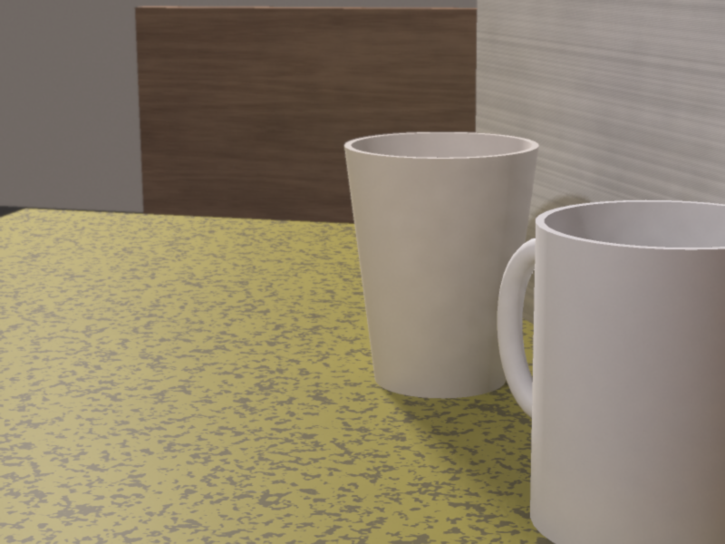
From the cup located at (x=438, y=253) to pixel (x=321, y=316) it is 18.3 centimetres.
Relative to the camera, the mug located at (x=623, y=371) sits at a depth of 47.5 centimetres.
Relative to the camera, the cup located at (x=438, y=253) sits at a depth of 64.5 centimetres.
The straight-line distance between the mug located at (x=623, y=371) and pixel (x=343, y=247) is 53.9 centimetres.
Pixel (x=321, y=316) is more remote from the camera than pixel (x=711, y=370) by 34.6 centimetres.
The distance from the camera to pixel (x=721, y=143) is 60.7 centimetres.
